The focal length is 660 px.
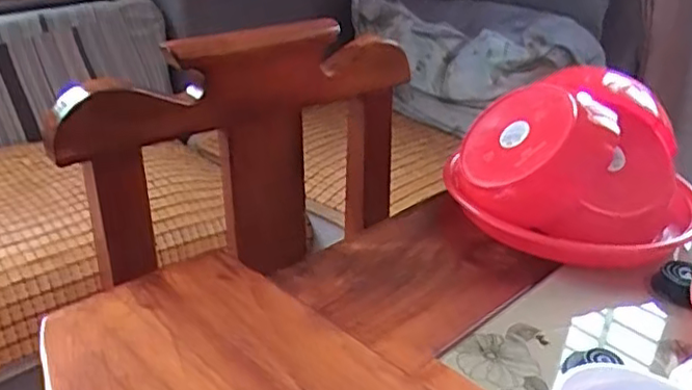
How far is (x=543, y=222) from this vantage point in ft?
2.129

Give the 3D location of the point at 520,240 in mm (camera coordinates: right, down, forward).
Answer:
(180, 47, 679)

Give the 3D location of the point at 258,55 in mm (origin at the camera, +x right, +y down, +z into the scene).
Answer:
(-112, -178, 840)

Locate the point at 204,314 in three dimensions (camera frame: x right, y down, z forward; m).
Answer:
(-0.122, 0.102, 0.565)

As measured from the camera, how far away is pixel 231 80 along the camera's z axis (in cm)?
76.7

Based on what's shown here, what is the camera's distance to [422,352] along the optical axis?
0.526 m

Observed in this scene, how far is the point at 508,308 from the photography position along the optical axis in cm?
60.3

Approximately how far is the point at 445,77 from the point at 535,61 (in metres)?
0.344

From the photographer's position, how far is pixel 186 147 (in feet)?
5.962

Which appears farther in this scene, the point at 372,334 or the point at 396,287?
the point at 396,287

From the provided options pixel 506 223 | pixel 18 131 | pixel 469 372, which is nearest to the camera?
pixel 469 372

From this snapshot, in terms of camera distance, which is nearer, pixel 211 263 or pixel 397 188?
pixel 211 263

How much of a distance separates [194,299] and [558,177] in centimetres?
36.7

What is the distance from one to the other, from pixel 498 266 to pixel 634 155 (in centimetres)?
18.5

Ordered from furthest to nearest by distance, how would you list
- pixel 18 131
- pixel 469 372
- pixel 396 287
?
pixel 18 131
pixel 396 287
pixel 469 372

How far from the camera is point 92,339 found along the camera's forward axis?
1.738 ft

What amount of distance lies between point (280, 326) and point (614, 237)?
34.1cm

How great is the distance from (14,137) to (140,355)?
1442mm

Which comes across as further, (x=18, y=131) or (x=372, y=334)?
(x=18, y=131)

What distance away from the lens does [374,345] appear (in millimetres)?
534

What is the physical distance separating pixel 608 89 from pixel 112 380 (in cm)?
59.6

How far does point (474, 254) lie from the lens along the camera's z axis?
2.265 feet

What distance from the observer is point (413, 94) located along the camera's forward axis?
2.087 metres
